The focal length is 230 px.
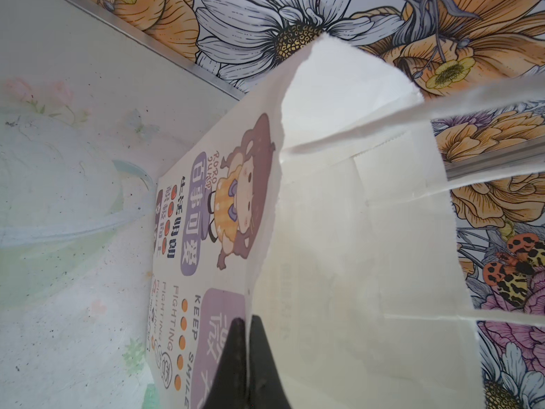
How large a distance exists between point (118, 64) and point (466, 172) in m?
0.833

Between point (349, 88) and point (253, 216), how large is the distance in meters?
0.092

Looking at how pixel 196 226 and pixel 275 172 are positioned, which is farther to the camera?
pixel 196 226

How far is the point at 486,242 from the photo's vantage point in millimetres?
664

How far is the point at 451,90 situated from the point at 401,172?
391 millimetres

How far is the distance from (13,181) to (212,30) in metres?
0.334

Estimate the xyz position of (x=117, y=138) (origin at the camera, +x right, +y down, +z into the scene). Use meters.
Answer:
(-0.208, -0.082, 0.295)

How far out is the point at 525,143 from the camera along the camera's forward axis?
0.604 metres

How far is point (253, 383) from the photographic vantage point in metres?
0.066

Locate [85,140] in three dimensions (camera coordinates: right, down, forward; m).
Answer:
(-0.234, -0.074, 0.269)

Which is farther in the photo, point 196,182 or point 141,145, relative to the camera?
point 141,145

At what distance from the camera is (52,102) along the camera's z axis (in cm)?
25.5

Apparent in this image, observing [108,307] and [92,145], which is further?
[92,145]

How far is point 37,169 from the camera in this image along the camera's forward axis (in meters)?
0.233

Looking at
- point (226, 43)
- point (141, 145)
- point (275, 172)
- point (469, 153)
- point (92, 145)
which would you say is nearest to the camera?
point (275, 172)

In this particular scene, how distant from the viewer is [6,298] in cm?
19.9

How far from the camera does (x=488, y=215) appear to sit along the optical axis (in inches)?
26.02

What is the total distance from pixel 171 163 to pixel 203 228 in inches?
8.61

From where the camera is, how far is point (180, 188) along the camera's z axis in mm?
217

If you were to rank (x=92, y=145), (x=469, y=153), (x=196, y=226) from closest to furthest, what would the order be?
(x=196, y=226) → (x=92, y=145) → (x=469, y=153)

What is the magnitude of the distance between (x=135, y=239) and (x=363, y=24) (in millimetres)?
435

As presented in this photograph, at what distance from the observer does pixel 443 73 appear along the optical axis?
44.3cm

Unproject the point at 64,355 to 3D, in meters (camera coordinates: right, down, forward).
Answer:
(-0.211, 0.143, 0.219)
